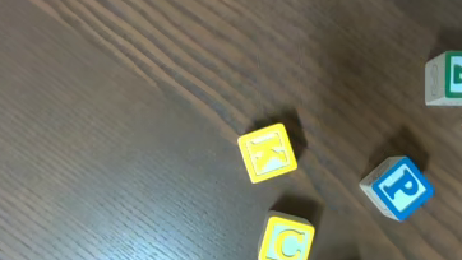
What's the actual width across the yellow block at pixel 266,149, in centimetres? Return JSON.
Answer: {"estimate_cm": 3.0}
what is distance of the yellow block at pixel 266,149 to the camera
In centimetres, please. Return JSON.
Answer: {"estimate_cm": 25.5}
